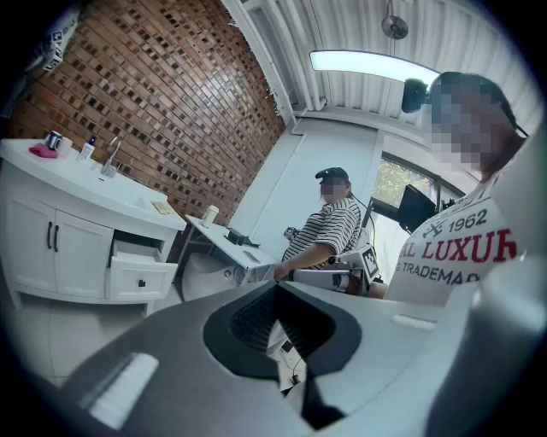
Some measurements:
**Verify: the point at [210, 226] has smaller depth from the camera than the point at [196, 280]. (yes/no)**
no

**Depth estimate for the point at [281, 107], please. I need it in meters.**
about 1.64 m

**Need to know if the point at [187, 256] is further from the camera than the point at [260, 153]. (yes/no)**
no

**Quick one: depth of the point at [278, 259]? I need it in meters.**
about 1.31 m

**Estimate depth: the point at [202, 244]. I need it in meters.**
about 1.28 m

